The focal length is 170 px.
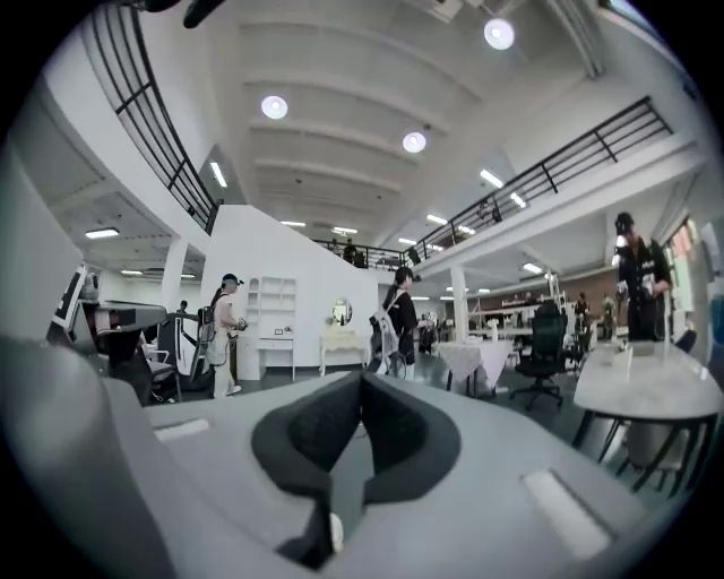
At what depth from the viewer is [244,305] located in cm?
294.5

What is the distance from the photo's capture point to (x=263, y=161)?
446.8cm

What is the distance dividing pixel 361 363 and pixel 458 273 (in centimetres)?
324.1

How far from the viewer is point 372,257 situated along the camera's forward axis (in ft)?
22.685

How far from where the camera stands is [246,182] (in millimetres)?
4593

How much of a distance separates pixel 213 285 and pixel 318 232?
269.08 inches

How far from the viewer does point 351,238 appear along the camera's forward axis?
951.5 cm

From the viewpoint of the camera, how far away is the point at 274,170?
4.915 m

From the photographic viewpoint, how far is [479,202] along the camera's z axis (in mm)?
3371

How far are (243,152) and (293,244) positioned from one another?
361.4 cm

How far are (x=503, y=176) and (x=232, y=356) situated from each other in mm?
8998

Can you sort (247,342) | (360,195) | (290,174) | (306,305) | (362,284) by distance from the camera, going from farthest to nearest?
1. (360,195)
2. (290,174)
3. (362,284)
4. (306,305)
5. (247,342)

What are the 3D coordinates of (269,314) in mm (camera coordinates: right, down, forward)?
(-1877, 521, 3149)

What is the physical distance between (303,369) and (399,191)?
7010mm

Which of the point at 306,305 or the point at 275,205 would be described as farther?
the point at 275,205

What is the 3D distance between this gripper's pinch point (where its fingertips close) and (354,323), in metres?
3.838

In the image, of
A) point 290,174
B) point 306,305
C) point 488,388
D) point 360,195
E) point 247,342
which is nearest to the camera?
point 488,388

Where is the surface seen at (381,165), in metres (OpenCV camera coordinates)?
(0.632, -4.382, 5.309)

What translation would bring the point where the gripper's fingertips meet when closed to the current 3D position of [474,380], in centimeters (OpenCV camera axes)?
(125.3, 98.2, 149.5)

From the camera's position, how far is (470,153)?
11.570 feet

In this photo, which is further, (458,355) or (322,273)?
(322,273)

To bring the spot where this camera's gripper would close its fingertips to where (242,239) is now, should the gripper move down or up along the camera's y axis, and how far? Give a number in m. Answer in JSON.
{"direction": "up", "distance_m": 1.123}

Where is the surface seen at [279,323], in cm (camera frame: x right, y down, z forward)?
(-168.6, 70.7, 320.6)

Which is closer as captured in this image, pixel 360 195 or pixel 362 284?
pixel 362 284

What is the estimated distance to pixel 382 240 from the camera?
8581 mm

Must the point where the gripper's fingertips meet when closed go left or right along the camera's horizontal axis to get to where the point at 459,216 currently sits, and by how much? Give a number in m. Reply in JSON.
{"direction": "right", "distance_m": 2.520}

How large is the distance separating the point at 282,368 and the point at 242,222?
3.297m
